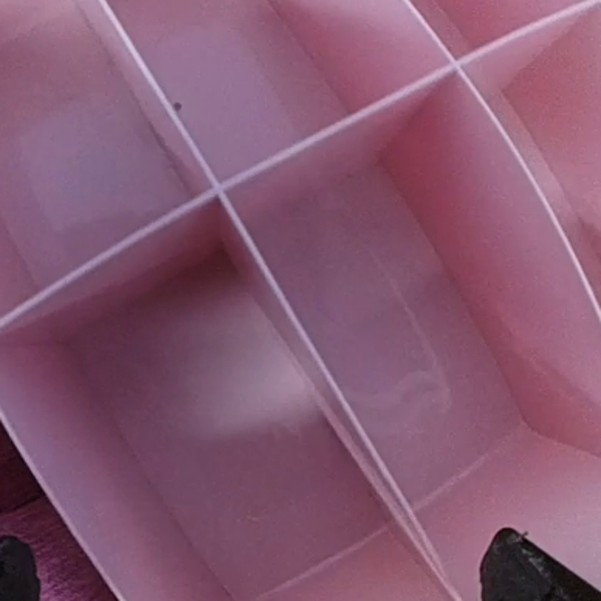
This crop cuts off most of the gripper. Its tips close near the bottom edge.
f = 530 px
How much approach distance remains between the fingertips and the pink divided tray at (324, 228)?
16.2 cm from the fingertips.

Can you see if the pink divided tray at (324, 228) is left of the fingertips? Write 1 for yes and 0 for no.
0

